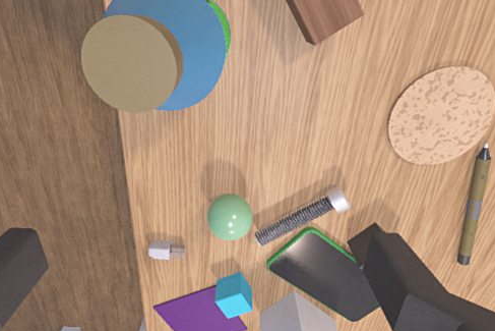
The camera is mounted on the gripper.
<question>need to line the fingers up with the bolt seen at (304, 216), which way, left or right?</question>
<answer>Confirmed: right.</answer>
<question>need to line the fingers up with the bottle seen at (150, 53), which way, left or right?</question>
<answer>Confirmed: left.</answer>
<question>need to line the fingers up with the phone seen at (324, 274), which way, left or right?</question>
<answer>Confirmed: right.</answer>
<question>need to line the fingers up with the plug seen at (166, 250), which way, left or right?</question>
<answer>Confirmed: left.</answer>
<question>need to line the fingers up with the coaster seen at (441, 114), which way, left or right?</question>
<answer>Confirmed: right.</answer>
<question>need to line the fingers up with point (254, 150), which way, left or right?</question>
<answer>Confirmed: right.</answer>
